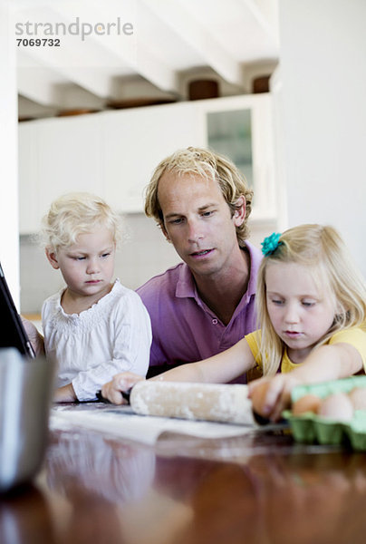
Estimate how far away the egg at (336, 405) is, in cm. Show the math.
Edges: (318, 409), (353, 409)
True span ≈ 3.8 cm
Span in the image = 353 − 318 = 35 px
Focal length ≈ 610 px
Depth = focal length × true span ÷ span in the image = 610 × 3.8 ÷ 35 = 66.2 cm
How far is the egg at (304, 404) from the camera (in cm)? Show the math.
Edges: (292, 406), (320, 404)
True span ≈ 3.3 cm
Span in the image = √((320 − 292)² + (406 − 404)²) = 28 px
Depth = focal length × true span ÷ span in the image = 610 × 3.3 ÷ 28 = 71.9 cm
